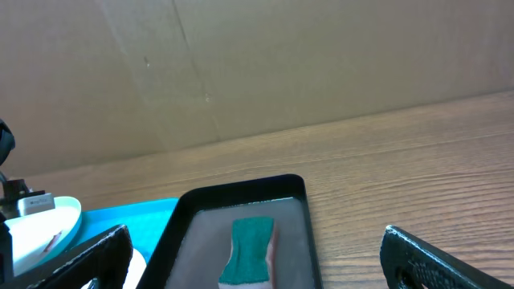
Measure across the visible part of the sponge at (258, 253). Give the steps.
Physical size ≈ 4.7 cm
Opposite edges: (231, 252), (274, 255)
Size in the image = √((274 - 231)² + (255 - 252)²) = 43 px
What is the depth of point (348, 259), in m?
0.282
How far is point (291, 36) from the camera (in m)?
0.525
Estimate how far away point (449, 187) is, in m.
0.340
